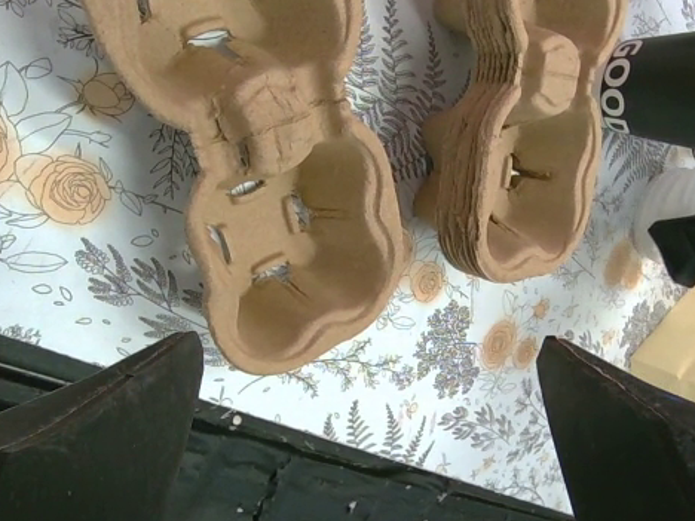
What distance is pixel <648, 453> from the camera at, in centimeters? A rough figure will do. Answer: Roughly 9 cm.
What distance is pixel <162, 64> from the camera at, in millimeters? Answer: Roughly 235 mm.
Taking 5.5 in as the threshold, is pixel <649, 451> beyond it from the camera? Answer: No.
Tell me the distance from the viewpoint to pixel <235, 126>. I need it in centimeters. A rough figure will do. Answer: Roughly 22 cm.
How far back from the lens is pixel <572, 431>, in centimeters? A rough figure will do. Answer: Roughly 12 cm.
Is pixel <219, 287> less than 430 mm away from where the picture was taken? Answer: Yes.
